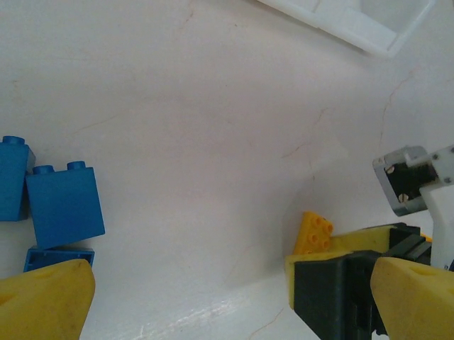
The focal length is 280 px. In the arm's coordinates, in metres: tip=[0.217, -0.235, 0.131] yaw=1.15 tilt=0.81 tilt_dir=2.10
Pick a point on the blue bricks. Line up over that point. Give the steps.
Blue bricks: at (64, 205)
Going straight down, the gripper lands at: (144, 247)
Gap right in the image ≈ -0.050 m
Gap up in the image ≈ 0.026 m
Image right, in the arm's axes = (cos(yaw), sin(yaw)) = (cos(1.15), sin(1.15)) = (0.408, 0.913)
Image up, in the arm's axes = (-sin(yaw), cos(yaw)) = (-0.913, 0.408)
Move = gap right · image right + gap up · image up = -0.050 · (0.408, 0.913) + 0.026 · (-0.913, 0.408) = (-0.044, -0.035) m
Target = tip + move = (0.217, -0.235) + (-0.044, -0.035) = (0.173, -0.270) m
Length of the move = √((-0.044)² + (-0.035)²) = 0.056 m
Already lined up (within 0.02 m)? 0.056 ≥ 0.02, so no
